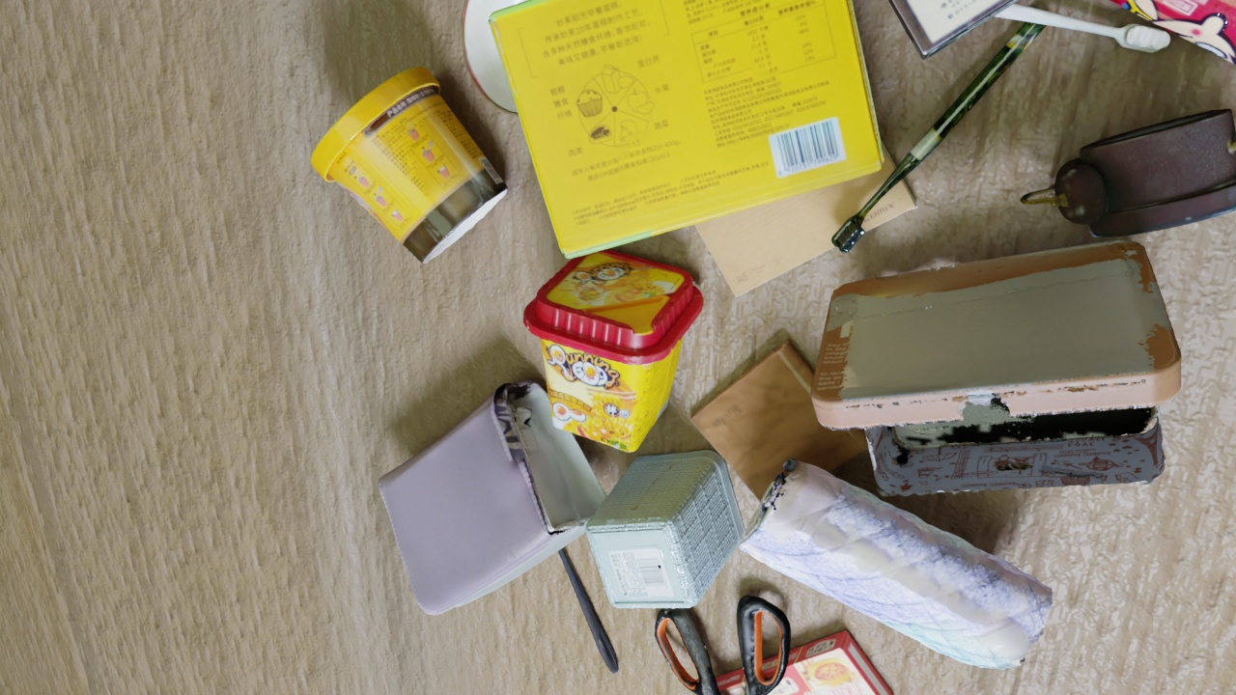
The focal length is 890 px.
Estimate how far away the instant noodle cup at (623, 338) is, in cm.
68.9
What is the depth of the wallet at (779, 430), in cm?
69.8
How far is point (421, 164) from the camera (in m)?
0.646
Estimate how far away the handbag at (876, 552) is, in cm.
63.3
